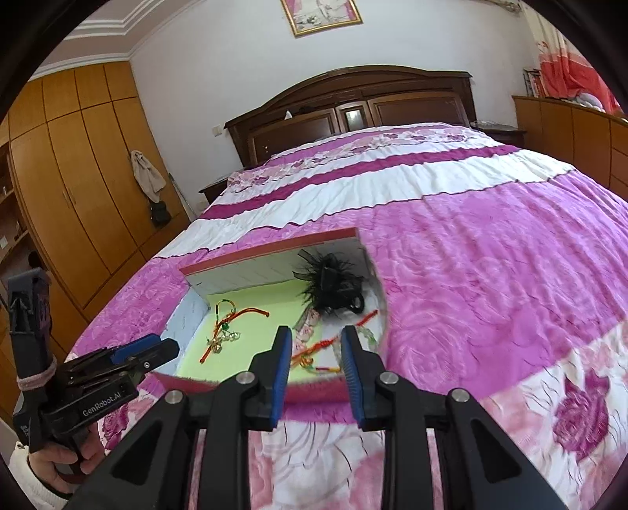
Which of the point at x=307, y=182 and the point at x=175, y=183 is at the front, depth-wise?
The point at x=307, y=182

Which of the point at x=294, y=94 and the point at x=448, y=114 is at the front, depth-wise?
The point at x=448, y=114

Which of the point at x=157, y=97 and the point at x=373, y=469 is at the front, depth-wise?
The point at x=373, y=469

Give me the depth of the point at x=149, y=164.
173 cm

